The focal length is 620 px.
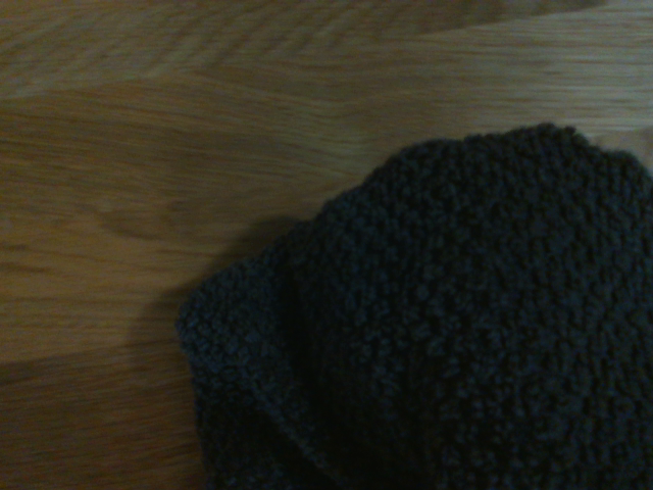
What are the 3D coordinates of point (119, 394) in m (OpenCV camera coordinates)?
(-0.076, 0.057, 0.227)

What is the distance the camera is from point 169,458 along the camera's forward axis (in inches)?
8.77

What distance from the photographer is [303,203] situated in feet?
0.776

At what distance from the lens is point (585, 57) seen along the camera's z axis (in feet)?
0.793

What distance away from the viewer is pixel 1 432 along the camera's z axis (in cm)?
22.5

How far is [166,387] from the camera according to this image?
22.7 centimetres

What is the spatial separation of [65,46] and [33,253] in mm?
84

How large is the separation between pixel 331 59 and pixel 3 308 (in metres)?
0.156

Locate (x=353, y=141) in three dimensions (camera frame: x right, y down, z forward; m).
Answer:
(0.010, -0.038, 0.240)

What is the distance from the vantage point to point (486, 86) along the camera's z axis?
24.1 cm

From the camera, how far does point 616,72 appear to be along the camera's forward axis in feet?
0.788

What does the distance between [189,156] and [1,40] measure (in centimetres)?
9.1

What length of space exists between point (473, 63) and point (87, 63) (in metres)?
0.153

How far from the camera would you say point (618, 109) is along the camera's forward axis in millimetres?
238

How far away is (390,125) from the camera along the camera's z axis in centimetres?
24.0

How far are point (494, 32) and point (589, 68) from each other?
0.128 ft

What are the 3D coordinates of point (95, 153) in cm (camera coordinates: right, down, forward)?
(-9.0, -3.3, 24.2)

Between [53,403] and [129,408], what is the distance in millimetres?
28
